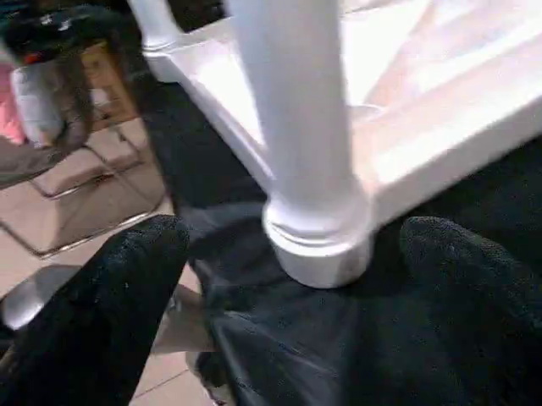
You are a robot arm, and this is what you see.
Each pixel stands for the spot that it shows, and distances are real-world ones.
The Euclidean distance from pixel x=424, y=323 to pixel x=333, y=232 measures 6.1 centimetres.
Ranking pixel x=333, y=232 and pixel x=478, y=227 by depth, the farther comes out as pixel x=478, y=227.
The distance between the lens and pixel x=424, y=323 is 15.7 centimetres.
